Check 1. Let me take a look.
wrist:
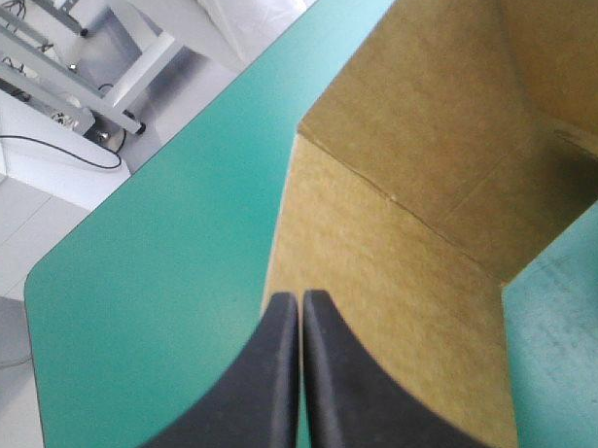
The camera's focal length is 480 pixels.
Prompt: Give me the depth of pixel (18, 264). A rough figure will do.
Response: 146 cm.

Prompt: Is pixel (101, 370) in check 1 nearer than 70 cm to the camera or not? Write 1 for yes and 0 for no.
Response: 1

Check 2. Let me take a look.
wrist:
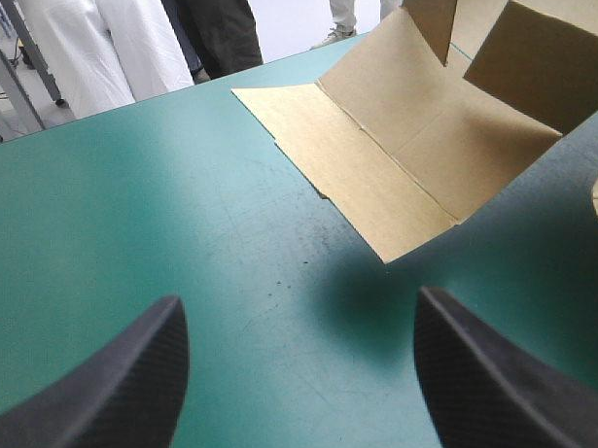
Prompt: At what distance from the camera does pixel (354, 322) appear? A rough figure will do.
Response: 36 cm.

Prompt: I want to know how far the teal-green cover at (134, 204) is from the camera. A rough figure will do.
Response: 51 cm.

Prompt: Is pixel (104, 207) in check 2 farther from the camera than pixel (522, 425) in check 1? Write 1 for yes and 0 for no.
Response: 1

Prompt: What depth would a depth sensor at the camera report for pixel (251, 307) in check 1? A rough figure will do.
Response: 45 cm.

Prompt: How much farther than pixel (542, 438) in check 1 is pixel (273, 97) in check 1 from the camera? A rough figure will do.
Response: 22 cm.

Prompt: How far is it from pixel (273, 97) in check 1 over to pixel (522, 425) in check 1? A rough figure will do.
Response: 39 cm.

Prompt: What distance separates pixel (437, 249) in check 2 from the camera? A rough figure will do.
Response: 40 cm.

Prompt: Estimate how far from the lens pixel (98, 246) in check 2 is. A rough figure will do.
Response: 47 cm.

